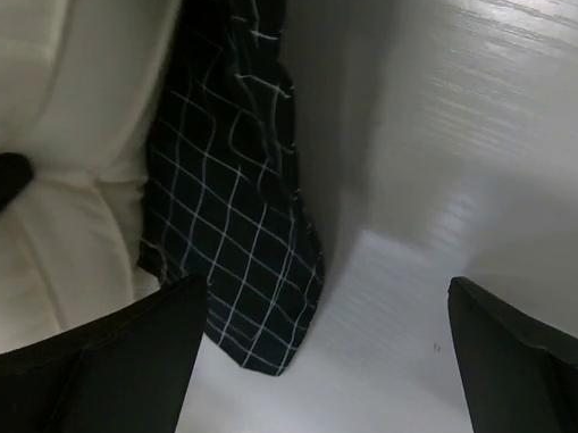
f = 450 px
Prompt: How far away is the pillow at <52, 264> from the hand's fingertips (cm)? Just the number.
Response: 11.9

